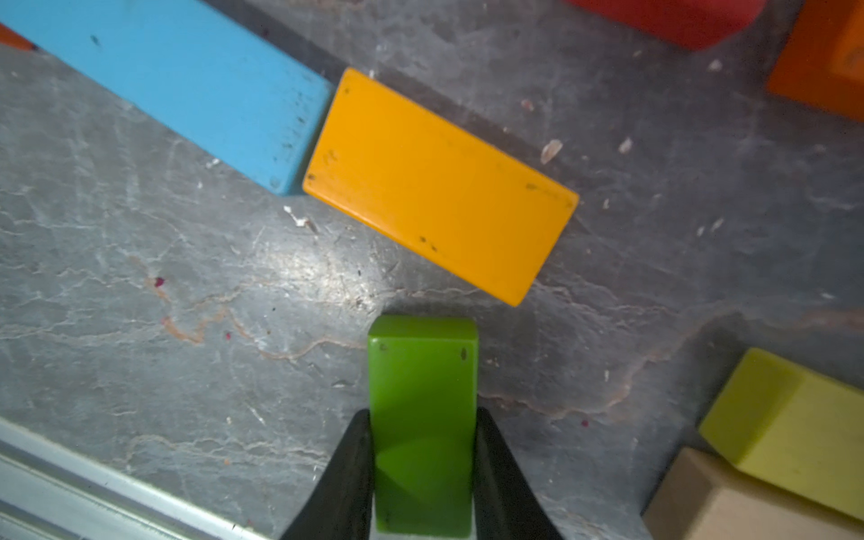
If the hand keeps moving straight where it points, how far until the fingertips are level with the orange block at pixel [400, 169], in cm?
1.0 cm
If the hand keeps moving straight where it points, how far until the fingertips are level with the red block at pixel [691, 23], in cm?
1.8 cm
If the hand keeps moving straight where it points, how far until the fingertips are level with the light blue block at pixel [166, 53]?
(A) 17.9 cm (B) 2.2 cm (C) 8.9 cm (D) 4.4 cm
(B) 2.2 cm
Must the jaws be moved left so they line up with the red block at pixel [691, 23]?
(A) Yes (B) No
(B) No
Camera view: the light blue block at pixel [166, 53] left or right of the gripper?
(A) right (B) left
(B) left
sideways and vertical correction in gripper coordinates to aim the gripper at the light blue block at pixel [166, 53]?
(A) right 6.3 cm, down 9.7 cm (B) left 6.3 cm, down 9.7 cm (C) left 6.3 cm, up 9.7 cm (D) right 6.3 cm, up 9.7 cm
(C) left 6.3 cm, up 9.7 cm
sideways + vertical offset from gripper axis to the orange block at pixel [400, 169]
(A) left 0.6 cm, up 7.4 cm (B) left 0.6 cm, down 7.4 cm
(A) left 0.6 cm, up 7.4 cm
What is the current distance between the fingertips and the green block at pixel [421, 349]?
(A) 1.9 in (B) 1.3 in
(B) 1.3 in
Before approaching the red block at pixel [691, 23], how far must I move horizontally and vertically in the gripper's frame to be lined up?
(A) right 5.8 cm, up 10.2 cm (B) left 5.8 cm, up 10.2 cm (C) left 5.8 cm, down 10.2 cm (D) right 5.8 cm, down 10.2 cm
(A) right 5.8 cm, up 10.2 cm
